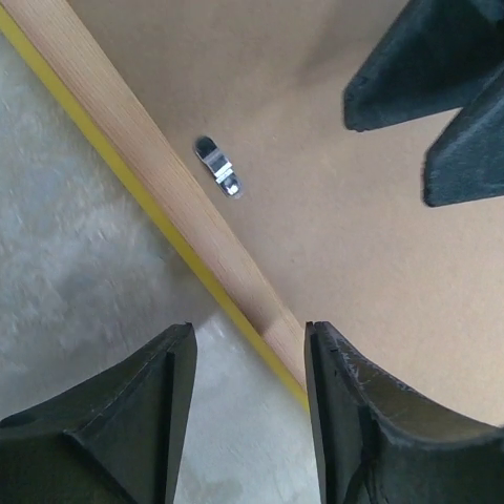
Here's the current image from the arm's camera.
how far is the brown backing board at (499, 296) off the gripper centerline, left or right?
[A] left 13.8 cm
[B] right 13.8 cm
B

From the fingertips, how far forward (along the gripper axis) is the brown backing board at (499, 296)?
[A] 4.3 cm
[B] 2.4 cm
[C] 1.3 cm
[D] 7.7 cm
D

